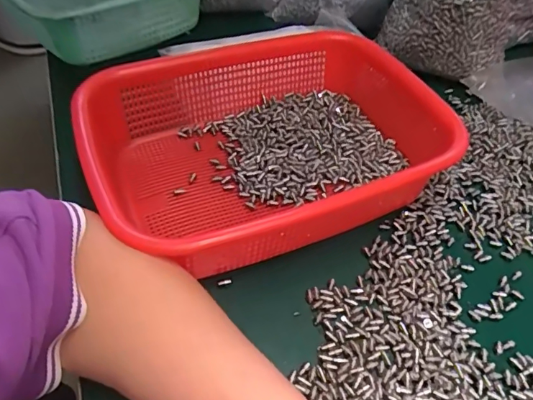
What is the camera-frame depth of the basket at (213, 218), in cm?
39.7
